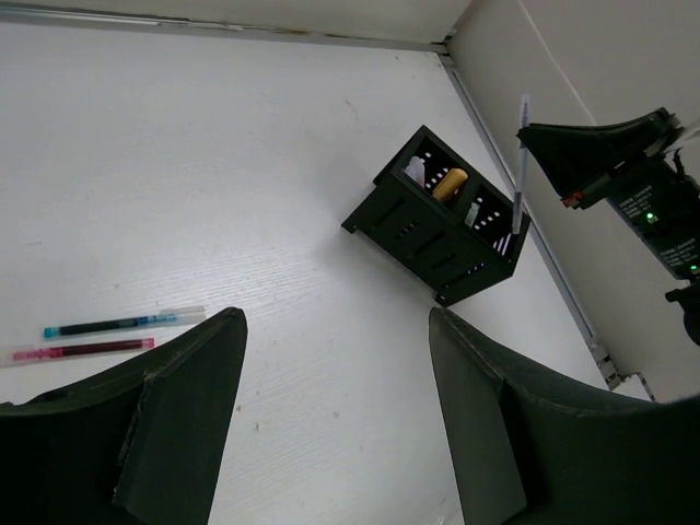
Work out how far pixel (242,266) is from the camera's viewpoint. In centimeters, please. about 48.9 centimeters
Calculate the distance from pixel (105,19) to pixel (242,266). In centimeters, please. about 36.2 centimeters
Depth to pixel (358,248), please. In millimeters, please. about 571 millimeters
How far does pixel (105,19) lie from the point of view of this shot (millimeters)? about 530 millimeters
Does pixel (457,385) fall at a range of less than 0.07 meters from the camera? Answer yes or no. no
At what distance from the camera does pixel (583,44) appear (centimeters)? about 68.1 centimeters
